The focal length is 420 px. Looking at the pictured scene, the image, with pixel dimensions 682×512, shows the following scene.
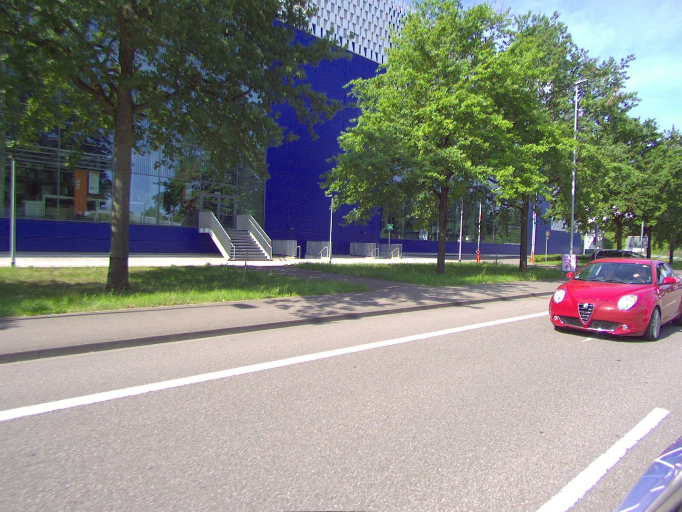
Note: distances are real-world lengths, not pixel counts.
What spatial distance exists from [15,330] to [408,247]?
48.4 m

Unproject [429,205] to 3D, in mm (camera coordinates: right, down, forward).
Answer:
(5568, -3051, 26995)

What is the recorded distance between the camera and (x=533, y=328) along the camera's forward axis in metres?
8.48

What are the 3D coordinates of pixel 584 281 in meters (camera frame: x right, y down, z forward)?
(4.80, 0.49, 8.50)

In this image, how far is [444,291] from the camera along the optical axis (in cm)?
1391

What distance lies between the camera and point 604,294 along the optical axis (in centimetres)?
778

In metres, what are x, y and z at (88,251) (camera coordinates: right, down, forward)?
(-14.34, -0.22, 23.56)

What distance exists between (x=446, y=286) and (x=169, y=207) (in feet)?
106

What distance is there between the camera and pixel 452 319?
9.24m

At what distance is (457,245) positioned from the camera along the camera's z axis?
59.7 metres

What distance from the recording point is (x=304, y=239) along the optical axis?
110 feet

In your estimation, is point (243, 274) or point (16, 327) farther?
point (243, 274)

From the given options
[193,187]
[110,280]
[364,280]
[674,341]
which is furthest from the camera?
[193,187]

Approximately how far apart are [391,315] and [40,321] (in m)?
6.80

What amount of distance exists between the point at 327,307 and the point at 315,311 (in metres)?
0.61

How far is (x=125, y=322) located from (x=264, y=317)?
8.17 feet

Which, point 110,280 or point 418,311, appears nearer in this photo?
point 418,311

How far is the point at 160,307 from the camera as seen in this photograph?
8826 millimetres

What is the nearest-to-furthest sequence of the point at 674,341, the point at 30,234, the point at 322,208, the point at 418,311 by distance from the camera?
the point at 674,341, the point at 418,311, the point at 30,234, the point at 322,208

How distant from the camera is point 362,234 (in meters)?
37.7

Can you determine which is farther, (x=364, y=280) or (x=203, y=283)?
(x=364, y=280)

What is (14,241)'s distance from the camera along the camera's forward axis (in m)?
21.3

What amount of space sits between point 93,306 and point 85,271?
28.5 ft
